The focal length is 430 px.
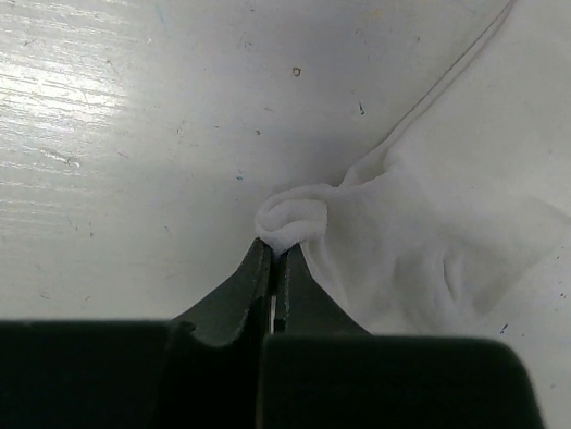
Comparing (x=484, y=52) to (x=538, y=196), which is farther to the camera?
(x=538, y=196)

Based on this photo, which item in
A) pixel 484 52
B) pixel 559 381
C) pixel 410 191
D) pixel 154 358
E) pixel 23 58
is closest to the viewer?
pixel 154 358

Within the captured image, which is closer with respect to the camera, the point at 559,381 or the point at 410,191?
the point at 410,191

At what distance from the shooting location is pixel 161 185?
142mm

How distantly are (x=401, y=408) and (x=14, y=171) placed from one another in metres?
0.139

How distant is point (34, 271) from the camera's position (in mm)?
150

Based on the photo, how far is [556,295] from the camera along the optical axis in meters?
0.209

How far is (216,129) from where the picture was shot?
136 mm

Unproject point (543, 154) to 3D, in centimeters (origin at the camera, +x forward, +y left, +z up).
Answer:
(16.3, -10.2, 2.4)

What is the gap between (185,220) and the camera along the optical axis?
0.151 m

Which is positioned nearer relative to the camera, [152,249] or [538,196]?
[152,249]

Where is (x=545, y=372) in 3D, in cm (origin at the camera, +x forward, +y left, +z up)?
(24.3, -15.0, -9.1)

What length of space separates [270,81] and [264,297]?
6.9 centimetres

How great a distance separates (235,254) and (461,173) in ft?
0.301

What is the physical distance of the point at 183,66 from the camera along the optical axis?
12.4 centimetres

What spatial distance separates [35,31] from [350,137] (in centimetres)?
9.8

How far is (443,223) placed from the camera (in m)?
0.171

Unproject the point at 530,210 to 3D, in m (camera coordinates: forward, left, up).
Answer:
(0.178, -0.105, 0.002)

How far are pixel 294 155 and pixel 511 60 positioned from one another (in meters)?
0.081

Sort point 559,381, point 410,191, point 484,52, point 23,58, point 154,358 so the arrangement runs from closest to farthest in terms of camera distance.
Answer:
point 154,358 → point 23,58 → point 484,52 → point 410,191 → point 559,381

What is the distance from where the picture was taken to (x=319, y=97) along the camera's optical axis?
0.446 feet

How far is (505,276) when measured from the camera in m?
0.195

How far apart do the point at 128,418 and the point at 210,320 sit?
1.94 inches
